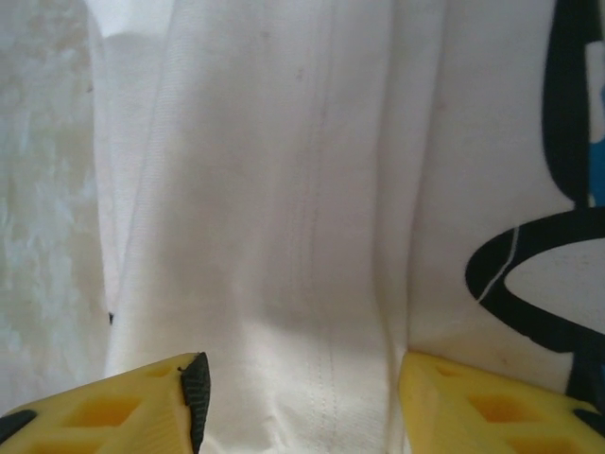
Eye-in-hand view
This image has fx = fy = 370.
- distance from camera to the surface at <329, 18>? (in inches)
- 4.4 inches
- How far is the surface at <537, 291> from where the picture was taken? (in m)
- 0.087 meters
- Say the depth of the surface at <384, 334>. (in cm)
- 10.9 centimeters
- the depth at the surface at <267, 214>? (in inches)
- 5.2 inches
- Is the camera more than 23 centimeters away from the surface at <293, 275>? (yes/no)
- No
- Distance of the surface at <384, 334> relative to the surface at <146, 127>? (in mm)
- 132 millimeters
